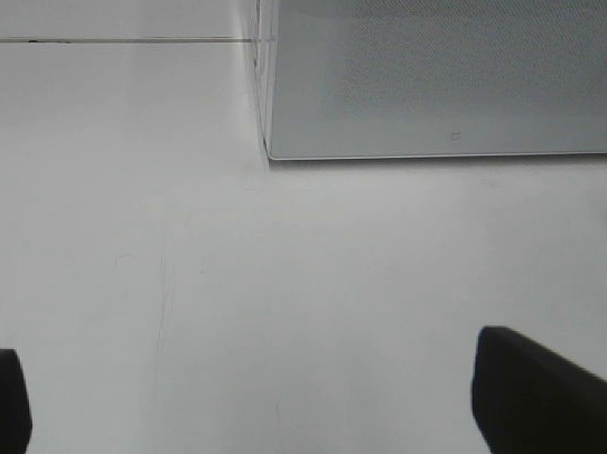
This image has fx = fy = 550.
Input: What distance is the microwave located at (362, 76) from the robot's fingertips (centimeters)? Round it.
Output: 41 cm
